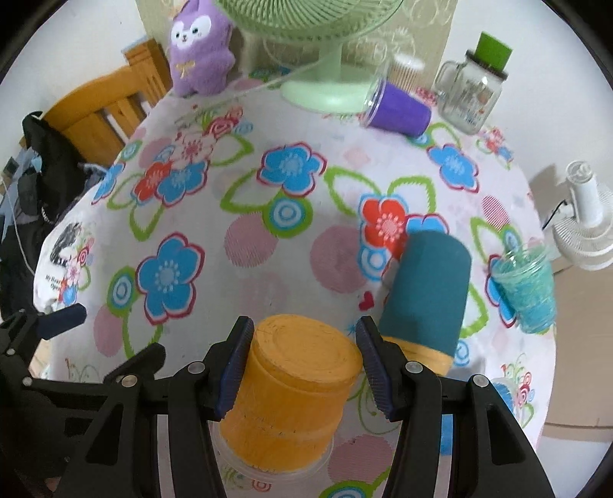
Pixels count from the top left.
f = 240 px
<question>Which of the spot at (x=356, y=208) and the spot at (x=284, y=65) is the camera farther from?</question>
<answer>spot at (x=284, y=65)</answer>
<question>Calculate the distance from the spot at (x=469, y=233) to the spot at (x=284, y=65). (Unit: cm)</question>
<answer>38.5</answer>
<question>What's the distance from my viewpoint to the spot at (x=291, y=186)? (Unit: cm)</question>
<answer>24.2</answer>
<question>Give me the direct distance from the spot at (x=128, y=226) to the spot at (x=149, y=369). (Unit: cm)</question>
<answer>21.1</answer>
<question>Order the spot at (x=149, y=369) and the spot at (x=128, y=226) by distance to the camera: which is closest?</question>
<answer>spot at (x=149, y=369)</answer>
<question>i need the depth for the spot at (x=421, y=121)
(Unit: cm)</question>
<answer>23.2</answer>
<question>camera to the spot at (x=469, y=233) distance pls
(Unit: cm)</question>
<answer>22.0</answer>
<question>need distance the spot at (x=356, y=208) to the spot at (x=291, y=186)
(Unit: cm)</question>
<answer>7.2</answer>
